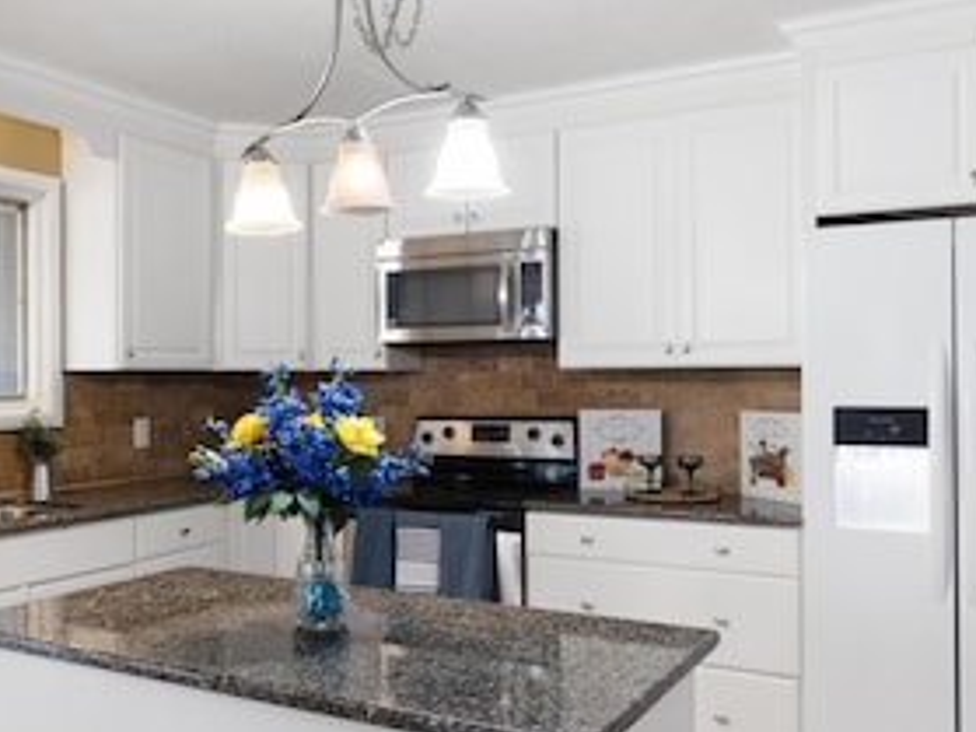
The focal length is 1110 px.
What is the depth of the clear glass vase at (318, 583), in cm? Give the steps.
Endpoints: (321, 519), (321, 635)
Actual span: about 20.8 cm
Span in the image = 635 - 519 = 116 px
Distance = focal length * actual span / span in the image = 1110 * 20.8 / 116 = 199.0 cm
